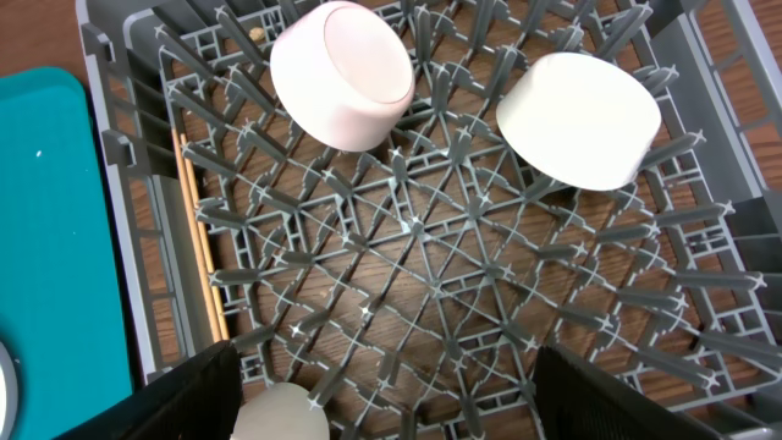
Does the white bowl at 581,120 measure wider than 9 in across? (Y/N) N
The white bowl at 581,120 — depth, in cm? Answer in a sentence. From the viewpoint of this photo, the white bowl at 581,120 is 26.9 cm away.
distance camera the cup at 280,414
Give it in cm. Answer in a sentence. The estimated depth of the cup at 280,414 from the camera is 28.7 cm.
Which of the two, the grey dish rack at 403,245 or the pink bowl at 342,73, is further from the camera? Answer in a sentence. Of the grey dish rack at 403,245 and the pink bowl at 342,73, the one sitting further away is the grey dish rack.
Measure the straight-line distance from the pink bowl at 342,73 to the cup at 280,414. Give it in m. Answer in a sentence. Between the pink bowl at 342,73 and the cup at 280,414, the distance is 0.249 m.
